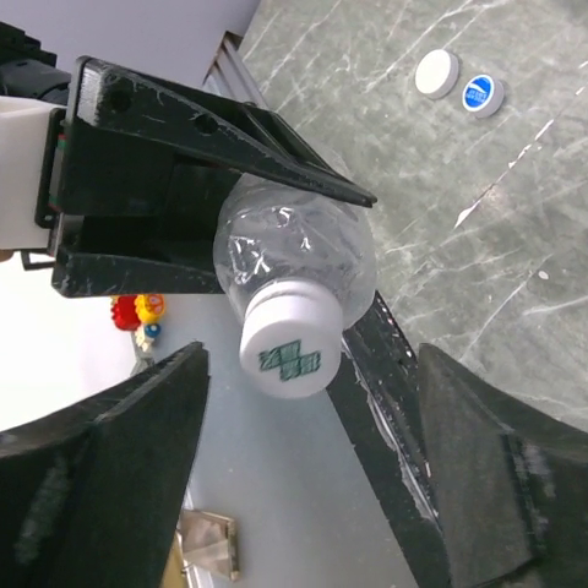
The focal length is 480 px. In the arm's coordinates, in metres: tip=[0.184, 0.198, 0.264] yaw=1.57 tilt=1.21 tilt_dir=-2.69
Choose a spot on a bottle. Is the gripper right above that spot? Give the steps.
Bottle: at (294, 251)
Where the gripper would land: (312, 351)
Offset right in the picture ~ -0.013 m
Offset up in the picture ~ 0.033 m
Picture right, in the arm's axes = (cos(yaw), sin(yaw)) = (cos(1.57), sin(1.57)) = (0.001, 1.000)
Picture up, in the arm's axes = (-sin(yaw), cos(yaw)) = (-1.000, 0.001)
Move = offset right * picture right + offset up * picture up = -0.013 * (0.001, 1.000) + 0.033 * (-1.000, 0.001) = (-0.033, -0.013) m
Target = tip + move = (0.184, 0.198) + (-0.033, -0.013) = (0.151, 0.185) m
Length of the move = sqrt((-0.033)**2 + (-0.013)**2) = 0.035 m
Lined up (within 0.02 m)? 0.035 >= 0.02, so no
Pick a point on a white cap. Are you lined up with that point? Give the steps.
White cap: at (292, 331)
Where the gripper would land: (312, 351)
Offset right in the picture ~ 0.008 m (measured parallel to the ground, though from here the point appears left of the landing spot)
Offset up in the picture ~ 0.005 m
Picture right, in the arm's axes = (cos(yaw), sin(yaw)) = (cos(1.57), sin(1.57)) = (0.001, 1.000)
Picture up, in the arm's axes = (-sin(yaw), cos(yaw)) = (-1.000, 0.001)
Move = offset right * picture right + offset up * picture up = 0.008 * (0.001, 1.000) + 0.005 * (-1.000, 0.001) = (-0.005, 0.008) m
Target = tip + move = (0.184, 0.198) + (-0.005, 0.008) = (0.179, 0.206) m
Length of the move = sqrt((-0.005)**2 + 0.008**2) = 0.009 m
Lined up (within 0.02 m)? 0.009 < 0.02, so yes
